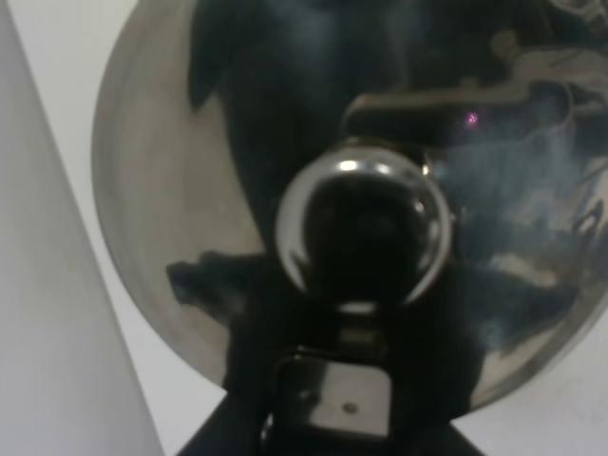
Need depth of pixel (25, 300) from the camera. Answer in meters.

I'd estimate 0.318 m.

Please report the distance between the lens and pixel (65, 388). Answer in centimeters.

33.6 cm.

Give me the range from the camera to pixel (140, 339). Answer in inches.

It's roughly 13.9 in from the lens.

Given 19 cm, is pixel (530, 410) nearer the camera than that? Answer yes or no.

No

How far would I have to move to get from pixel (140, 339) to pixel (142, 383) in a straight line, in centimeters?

I'd say 3.8 cm.

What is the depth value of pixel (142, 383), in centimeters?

It's roughly 37.2 cm from the lens.

